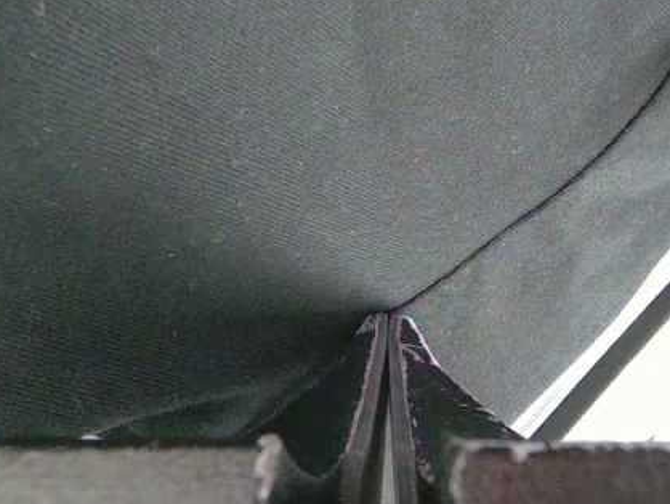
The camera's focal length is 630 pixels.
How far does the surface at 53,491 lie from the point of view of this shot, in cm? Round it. Seen from the camera, the surface at 53,491 lies at a depth of 4 centimeters.
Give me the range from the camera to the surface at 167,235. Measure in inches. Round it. Seen from the camera, the surface at 167,235 lies at a depth of 5 inches.
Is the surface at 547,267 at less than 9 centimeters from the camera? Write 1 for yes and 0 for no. 0
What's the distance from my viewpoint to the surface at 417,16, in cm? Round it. The z-distance from the camera to the surface at 417,16 is 13 centimeters.
